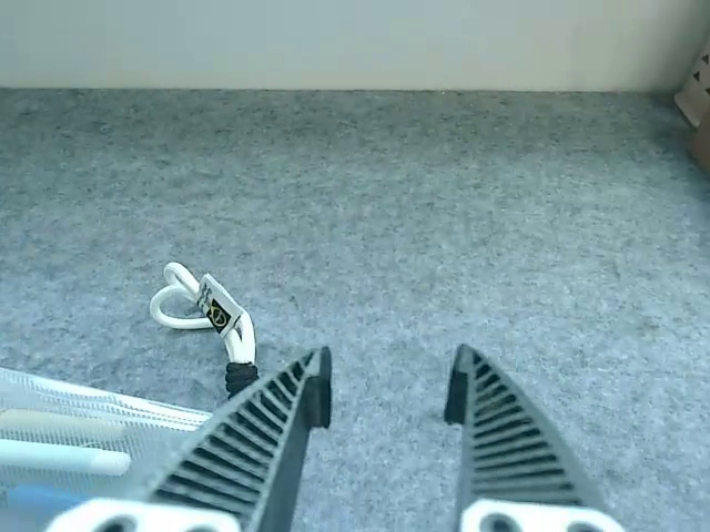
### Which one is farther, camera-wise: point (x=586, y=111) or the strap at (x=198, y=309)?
point (x=586, y=111)

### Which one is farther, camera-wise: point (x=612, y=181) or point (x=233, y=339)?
point (x=612, y=181)

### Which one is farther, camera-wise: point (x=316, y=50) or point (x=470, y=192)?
point (x=316, y=50)

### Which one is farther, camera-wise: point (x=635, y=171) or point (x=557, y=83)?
point (x=557, y=83)

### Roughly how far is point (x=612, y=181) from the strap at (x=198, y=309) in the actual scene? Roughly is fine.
~13 inches

